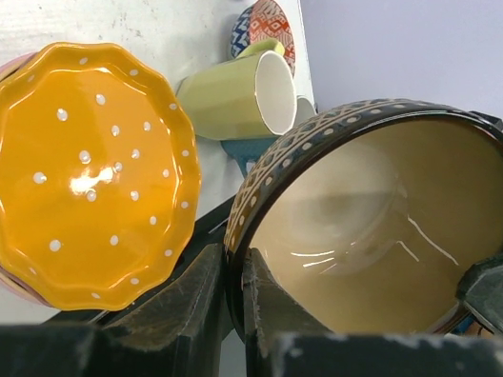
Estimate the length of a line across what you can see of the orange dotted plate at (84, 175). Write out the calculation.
Real size ≈ 18.5 cm
Edge pixels: (82, 308), (87, 44)
Apparent size = √((87 - 82)² + (308 - 44)²) = 264 px
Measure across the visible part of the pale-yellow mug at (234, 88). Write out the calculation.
Real size ≈ 7.7 cm
Edge pixels: (227, 62), (249, 137)
Apparent size = √((249 - 227)² + (137 - 62)²) = 78 px
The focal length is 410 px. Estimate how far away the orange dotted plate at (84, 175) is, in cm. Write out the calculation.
Depth = focal length × real size / apparent size = 410 × 18.5 / 264 = 28.7 cm
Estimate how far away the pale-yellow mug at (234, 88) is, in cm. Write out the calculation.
Depth = focal length × real size / apparent size = 410 × 7.7 / 78 = 40.5 cm
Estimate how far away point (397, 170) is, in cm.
16.9
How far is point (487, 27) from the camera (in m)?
0.640
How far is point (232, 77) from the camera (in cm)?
39.1
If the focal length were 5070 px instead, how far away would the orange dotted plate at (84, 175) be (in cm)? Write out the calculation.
Depth = focal length × real size / apparent size = 5070 × 18.5 / 264 = 355.3 cm
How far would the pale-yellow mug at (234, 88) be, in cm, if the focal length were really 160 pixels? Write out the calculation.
Depth = focal length × real size / apparent size = 160 × 7.7 / 78 = 15.8 cm
